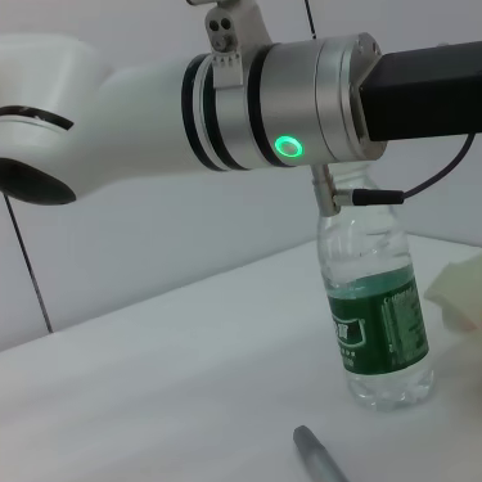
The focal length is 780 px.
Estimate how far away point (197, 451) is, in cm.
51.6
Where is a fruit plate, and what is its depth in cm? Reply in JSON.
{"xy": [463, 289], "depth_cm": 57.2}
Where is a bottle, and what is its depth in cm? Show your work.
Position in the image: (365, 261)
Endpoints: (354, 207), (397, 407)
Size in pixels = sqrt((397 - 354)**2 + (407 - 207)**2) = 205 px
True size ~ 13.4 cm
Depth = focal length * true size / size in pixels = 780 * 13.4 / 205 = 51.0 cm
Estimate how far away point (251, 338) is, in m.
0.705
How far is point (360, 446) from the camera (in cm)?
47.5
